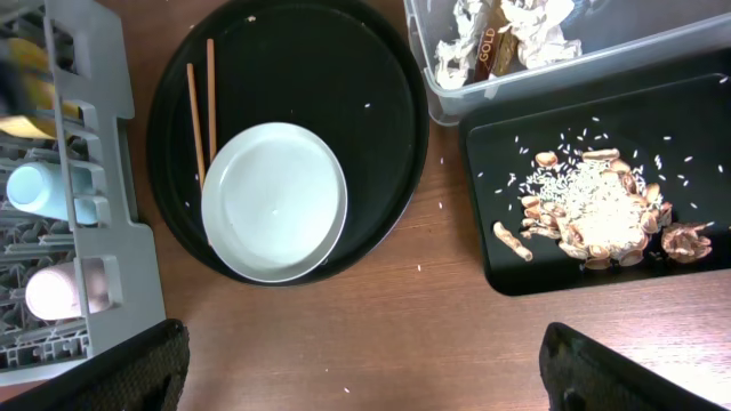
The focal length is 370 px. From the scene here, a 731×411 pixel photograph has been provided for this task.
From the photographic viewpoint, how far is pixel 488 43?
1.231ft

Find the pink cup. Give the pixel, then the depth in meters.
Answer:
(51, 290), 0.399 meters

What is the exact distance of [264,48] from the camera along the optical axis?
0.471 meters

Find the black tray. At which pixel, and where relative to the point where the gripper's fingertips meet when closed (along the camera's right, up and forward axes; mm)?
(501, 263), offset (148, -27, 297)

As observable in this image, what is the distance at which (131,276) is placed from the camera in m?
0.451

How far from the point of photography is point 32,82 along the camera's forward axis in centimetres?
40.6

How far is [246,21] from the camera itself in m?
0.476

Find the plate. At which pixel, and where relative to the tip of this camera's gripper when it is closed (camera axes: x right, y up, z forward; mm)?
(274, 200), offset (-106, 40, 356)

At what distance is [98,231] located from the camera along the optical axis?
42.4 centimetres

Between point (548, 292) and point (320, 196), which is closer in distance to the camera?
point (548, 292)

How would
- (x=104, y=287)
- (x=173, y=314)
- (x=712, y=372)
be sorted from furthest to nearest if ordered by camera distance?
(x=173, y=314), (x=104, y=287), (x=712, y=372)

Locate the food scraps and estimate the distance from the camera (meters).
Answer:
(594, 206), 0.371 meters

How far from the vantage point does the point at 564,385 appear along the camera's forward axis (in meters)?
0.084

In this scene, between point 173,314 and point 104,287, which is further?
point 173,314

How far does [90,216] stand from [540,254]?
50.7 cm

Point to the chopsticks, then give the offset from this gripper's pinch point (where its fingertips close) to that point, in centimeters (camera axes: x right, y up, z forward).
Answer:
[211,104], offset (-19.5, 16.4, 38.4)

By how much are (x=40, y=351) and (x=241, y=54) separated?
1.618 ft

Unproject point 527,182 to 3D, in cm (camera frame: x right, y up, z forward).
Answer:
(17.4, 2.4, 39.0)

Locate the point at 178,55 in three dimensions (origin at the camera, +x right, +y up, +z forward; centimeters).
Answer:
(-23.9, 19.4, 48.0)

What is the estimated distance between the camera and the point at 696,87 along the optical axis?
0.359 meters

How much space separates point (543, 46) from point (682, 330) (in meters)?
0.308

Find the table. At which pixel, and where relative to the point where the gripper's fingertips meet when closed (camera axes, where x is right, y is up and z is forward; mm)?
[377,331], offset (17, -109, 325)

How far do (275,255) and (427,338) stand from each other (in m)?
0.198
